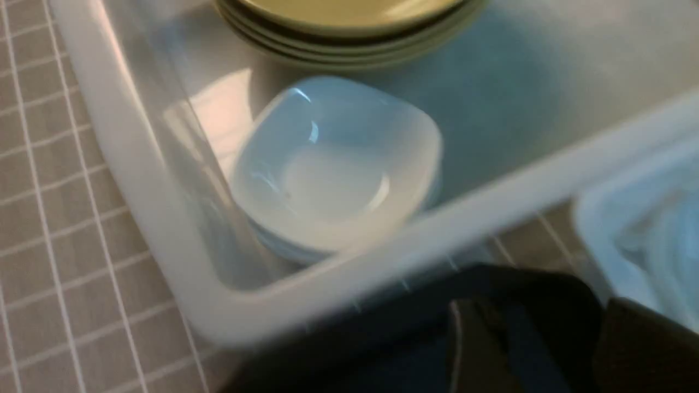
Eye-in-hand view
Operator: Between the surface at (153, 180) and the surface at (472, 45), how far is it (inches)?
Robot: 12.7in
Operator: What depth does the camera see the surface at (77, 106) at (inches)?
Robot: 16.8in
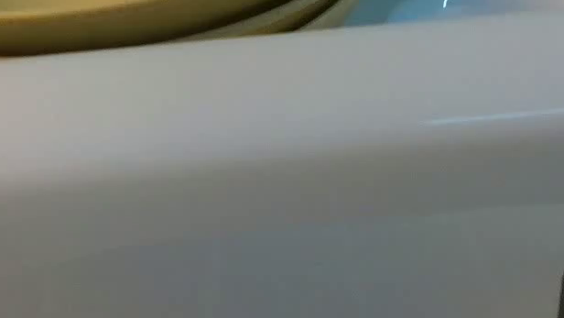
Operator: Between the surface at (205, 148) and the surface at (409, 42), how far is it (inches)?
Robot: 1.6in
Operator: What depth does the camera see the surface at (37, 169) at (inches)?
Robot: 4.8in
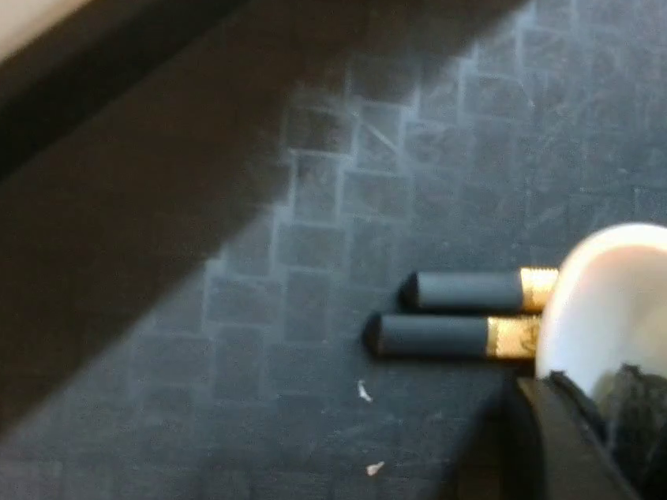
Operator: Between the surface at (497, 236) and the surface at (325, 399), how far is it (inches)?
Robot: 1.6in
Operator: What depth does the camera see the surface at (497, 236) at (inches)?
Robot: 4.8in
